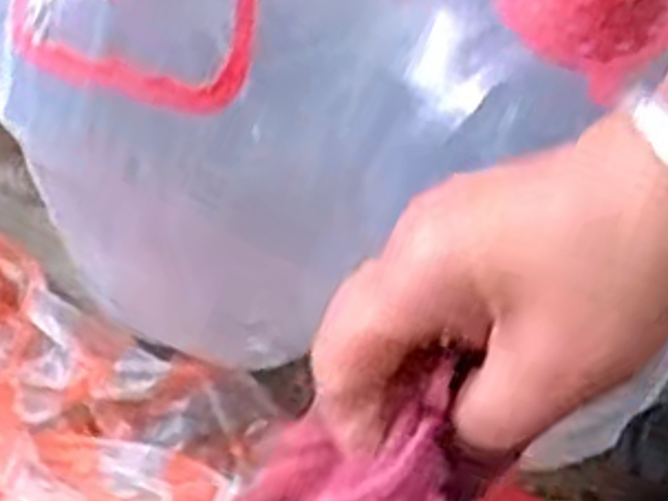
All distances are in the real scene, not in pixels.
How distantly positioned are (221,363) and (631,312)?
40.7cm

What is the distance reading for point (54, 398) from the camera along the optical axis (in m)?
0.689

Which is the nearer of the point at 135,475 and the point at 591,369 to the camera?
the point at 591,369

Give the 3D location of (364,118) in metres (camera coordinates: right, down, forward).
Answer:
(0.013, -0.057, 0.594)

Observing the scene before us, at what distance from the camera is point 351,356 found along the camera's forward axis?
1.099 feet

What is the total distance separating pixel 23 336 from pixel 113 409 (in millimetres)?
61

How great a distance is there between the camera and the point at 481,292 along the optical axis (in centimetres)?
32.2

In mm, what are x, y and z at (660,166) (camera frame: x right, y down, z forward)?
(74, -19, 316)

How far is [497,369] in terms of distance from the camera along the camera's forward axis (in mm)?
327

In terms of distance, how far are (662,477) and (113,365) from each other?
27.8cm

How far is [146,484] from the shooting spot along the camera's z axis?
0.678 metres

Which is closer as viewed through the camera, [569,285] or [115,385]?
[569,285]

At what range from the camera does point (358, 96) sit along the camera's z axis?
58.7cm

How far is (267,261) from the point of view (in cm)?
63.3

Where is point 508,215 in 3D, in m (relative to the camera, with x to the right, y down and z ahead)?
(0.041, -0.008, 0.326)

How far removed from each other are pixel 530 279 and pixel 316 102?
28.3cm

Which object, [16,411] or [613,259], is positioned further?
[16,411]

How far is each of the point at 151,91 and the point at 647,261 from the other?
22.8 centimetres

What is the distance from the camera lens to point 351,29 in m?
0.567

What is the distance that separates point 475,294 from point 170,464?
39.0cm

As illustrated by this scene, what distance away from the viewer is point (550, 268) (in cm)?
31.7
